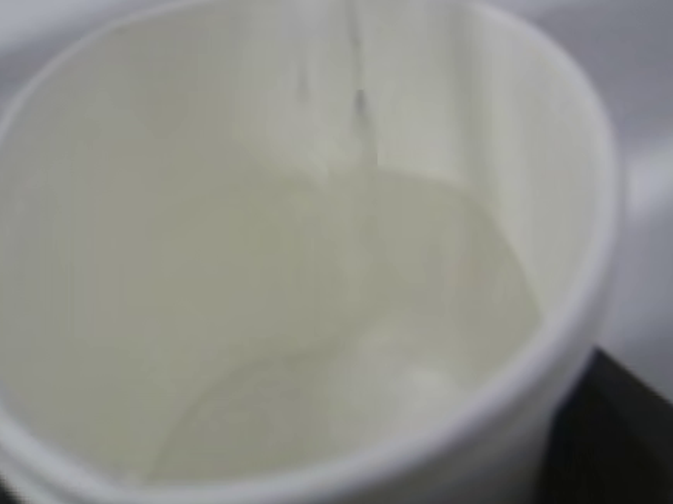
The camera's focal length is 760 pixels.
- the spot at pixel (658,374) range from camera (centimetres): 21
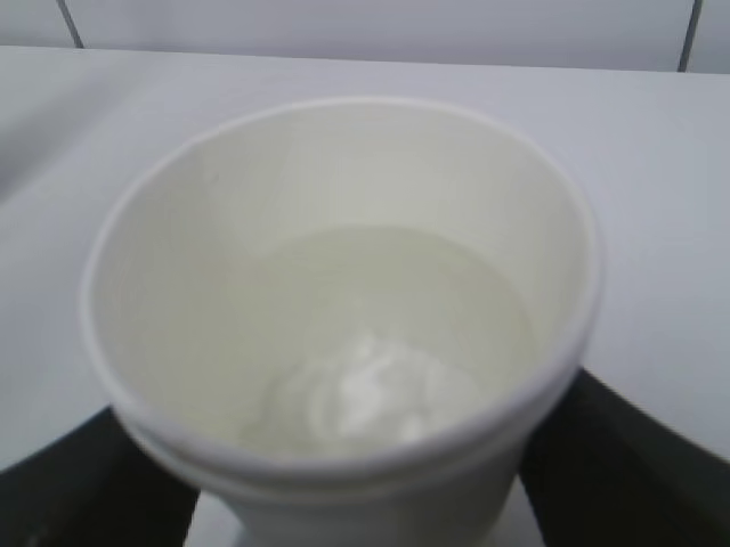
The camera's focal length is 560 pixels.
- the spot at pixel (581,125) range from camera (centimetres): 26
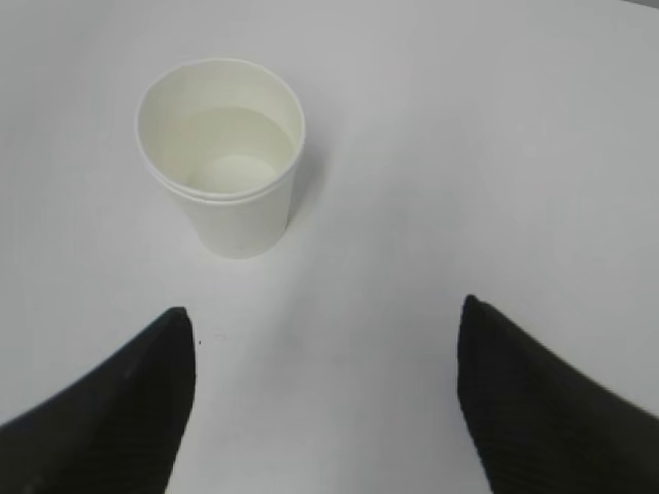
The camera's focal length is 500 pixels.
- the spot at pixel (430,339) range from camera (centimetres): 28
